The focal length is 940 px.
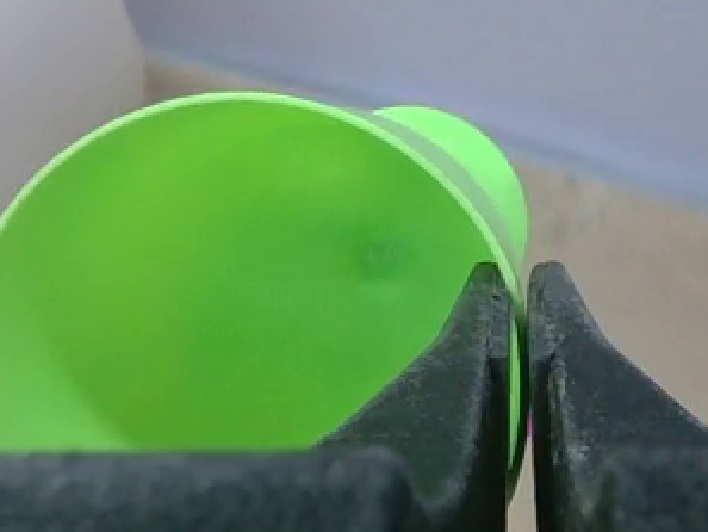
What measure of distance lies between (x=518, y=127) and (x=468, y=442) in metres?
0.659

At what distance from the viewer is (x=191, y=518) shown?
0.035m

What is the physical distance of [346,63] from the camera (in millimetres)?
715

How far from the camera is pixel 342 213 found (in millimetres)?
182

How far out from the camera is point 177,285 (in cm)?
17.4

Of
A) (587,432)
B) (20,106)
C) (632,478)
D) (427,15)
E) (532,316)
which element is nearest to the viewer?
(632,478)

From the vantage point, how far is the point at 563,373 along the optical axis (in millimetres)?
96

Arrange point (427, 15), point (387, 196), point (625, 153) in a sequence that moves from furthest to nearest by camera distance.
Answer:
point (625, 153) > point (427, 15) > point (387, 196)

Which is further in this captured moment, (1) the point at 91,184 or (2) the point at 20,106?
(2) the point at 20,106

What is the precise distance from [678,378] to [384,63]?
1.027ft

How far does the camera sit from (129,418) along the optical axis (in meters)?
0.171

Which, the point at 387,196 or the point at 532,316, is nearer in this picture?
the point at 532,316

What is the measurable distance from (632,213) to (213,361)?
21.67 inches

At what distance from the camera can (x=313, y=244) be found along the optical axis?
0.186 metres

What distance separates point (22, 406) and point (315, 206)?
0.193 feet

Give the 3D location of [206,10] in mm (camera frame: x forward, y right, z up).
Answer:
(714, -109, 191)

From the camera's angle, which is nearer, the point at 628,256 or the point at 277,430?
the point at 277,430

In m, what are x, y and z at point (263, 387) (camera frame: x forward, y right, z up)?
(0.188, -0.017, -0.023)

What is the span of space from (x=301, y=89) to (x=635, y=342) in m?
0.324

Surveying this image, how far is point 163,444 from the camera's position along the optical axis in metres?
0.174

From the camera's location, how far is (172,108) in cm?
13.9

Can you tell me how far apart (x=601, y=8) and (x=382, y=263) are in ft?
1.522

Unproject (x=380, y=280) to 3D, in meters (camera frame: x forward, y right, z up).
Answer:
(0.191, 0.006, -0.003)
